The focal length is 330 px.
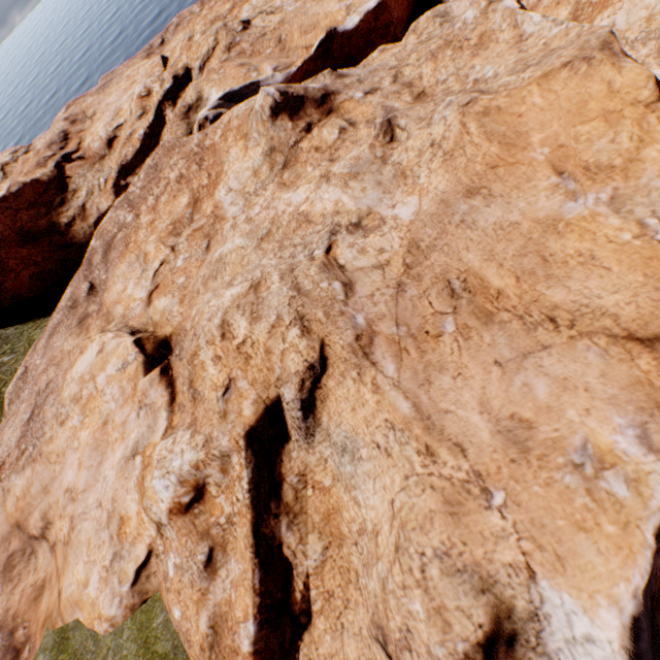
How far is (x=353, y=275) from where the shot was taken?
47.9ft

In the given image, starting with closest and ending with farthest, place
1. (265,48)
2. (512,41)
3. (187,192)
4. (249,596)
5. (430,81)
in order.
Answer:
(249,596) → (512,41) → (430,81) → (187,192) → (265,48)

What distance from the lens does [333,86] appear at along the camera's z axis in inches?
929

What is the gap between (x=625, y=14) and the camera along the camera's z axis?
2120 cm

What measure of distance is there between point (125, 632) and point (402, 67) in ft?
112

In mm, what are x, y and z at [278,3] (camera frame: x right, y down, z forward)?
(-5965, -38141, 38562)

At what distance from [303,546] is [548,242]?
14.6m

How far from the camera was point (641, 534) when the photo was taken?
7.88 m

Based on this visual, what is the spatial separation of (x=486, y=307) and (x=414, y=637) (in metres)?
10.6

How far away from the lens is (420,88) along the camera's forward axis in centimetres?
2080

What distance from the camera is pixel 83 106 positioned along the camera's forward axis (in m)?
44.8

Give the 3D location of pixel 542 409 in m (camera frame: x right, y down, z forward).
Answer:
(6.40, 2.40, 9.91)

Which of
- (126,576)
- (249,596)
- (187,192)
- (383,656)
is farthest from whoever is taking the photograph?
(187,192)

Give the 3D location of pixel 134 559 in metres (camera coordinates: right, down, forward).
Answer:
(-8.38, 9.84, 14.16)

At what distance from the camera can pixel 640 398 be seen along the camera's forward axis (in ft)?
31.1

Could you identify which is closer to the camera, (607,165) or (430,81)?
(607,165)

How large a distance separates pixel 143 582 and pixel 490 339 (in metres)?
17.2

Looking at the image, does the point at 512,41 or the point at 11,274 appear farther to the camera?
the point at 11,274

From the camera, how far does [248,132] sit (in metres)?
24.6

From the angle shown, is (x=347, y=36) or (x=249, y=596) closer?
(x=249, y=596)

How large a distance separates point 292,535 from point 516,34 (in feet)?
89.9

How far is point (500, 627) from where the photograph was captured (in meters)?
8.11

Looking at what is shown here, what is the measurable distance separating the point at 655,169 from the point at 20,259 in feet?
148
